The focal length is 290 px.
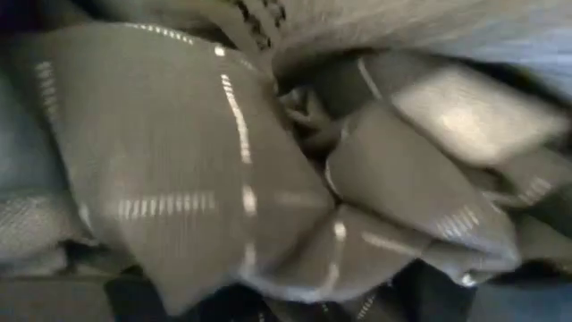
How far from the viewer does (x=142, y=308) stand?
0.04m

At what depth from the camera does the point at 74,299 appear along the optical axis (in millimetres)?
36

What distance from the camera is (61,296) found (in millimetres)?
36

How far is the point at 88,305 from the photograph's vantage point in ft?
0.12
